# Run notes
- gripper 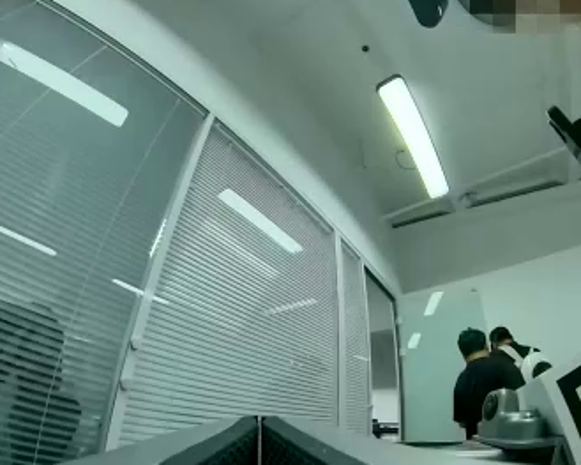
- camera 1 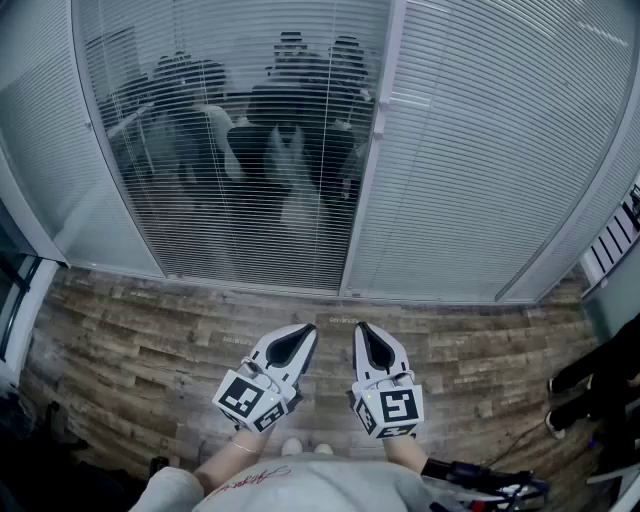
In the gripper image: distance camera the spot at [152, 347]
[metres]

0.64 m

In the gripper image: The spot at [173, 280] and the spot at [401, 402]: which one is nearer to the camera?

the spot at [173, 280]

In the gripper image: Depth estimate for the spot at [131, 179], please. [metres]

0.81 m

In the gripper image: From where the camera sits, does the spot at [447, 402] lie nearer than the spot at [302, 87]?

yes

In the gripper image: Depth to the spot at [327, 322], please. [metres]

1.45 m

